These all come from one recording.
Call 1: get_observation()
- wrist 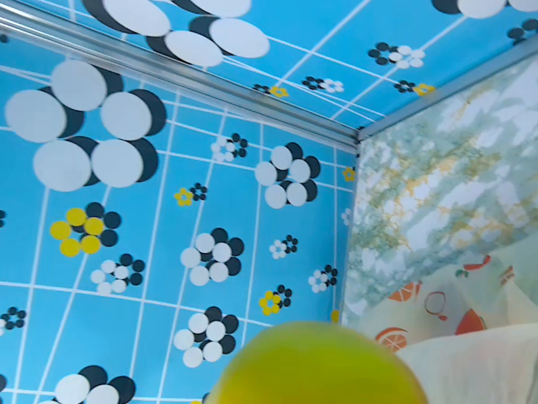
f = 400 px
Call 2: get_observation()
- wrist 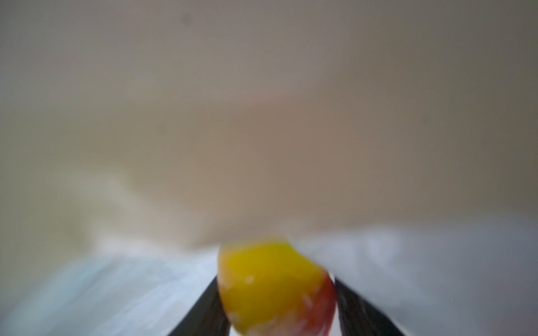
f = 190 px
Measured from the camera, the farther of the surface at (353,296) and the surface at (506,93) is the surface at (506,93).
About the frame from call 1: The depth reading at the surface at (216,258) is 0.783 m.
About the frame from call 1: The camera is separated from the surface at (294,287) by 0.829 m.
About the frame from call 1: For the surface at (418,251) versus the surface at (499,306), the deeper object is the surface at (418,251).
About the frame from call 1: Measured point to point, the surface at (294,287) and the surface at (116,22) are 0.534 m apart.
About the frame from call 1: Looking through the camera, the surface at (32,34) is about 0.717 m away.
